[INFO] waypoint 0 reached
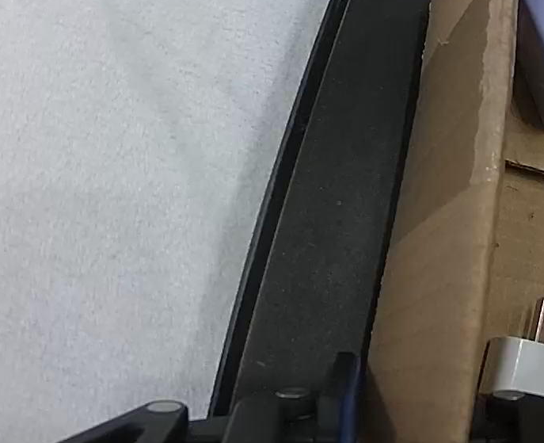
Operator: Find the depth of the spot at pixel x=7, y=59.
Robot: 8.1 inches.
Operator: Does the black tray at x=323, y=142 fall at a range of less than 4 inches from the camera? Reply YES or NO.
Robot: NO.
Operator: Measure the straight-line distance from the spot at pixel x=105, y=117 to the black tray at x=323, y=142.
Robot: 3.0 inches.
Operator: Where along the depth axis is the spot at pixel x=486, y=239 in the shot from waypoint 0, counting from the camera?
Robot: 3.7 inches.
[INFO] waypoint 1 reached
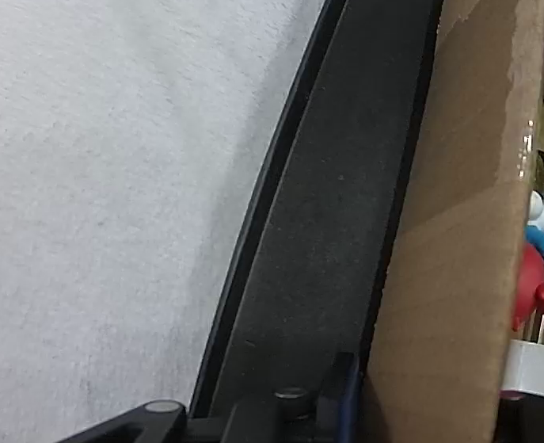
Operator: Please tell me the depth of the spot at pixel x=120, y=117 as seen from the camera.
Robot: 7.2 inches.
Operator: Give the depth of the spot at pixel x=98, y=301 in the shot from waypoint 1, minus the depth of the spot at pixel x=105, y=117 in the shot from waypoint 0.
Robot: -1.2 inches.
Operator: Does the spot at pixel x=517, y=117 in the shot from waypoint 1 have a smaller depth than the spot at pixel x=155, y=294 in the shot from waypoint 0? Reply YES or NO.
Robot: YES.
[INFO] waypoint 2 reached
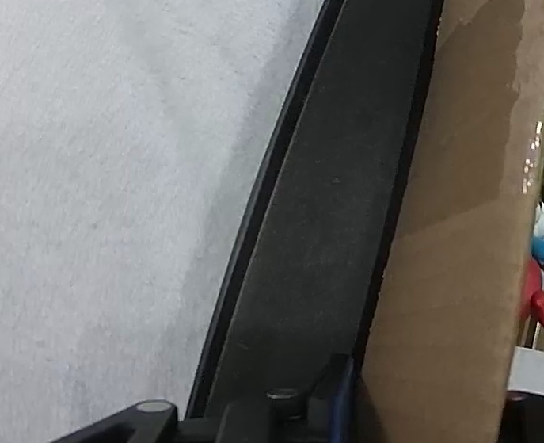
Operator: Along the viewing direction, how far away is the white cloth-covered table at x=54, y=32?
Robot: 7.4 inches.
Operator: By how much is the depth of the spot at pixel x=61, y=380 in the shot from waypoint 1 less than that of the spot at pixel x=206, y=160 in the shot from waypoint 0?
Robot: 1.3 inches.
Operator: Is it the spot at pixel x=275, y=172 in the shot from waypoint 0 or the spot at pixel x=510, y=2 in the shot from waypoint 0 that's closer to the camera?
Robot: The spot at pixel x=510, y=2 in the shot from waypoint 0.
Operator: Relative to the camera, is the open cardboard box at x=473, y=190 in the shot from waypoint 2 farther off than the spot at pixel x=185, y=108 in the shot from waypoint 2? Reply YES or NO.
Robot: NO.
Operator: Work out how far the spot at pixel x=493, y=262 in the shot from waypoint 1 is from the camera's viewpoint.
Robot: 3.5 inches.
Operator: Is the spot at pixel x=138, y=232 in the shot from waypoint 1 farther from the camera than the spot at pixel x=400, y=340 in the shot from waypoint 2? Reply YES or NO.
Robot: YES.
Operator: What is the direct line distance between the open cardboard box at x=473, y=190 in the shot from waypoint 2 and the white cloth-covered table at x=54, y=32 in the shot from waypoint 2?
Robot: 6.0 inches.
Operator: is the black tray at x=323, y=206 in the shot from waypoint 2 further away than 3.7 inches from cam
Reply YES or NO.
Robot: YES.
